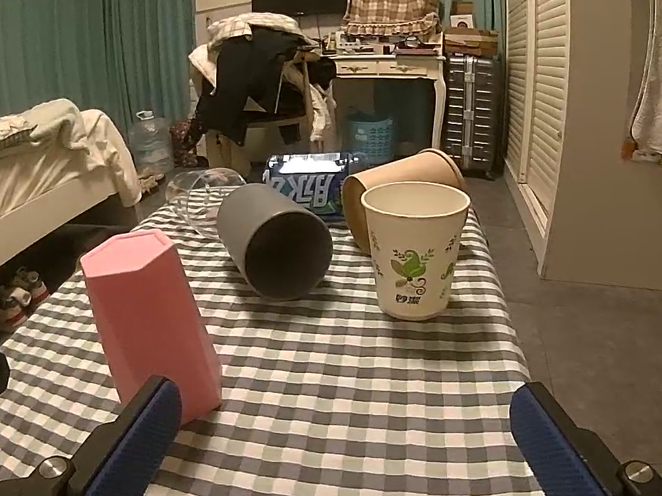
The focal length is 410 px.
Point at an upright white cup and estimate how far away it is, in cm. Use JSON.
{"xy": [418, 251], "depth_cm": 25.3}
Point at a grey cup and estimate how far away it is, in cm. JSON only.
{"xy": [274, 243], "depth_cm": 35.1}
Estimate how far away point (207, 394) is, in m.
0.208
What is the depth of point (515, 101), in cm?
205.5
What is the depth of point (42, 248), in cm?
150.2
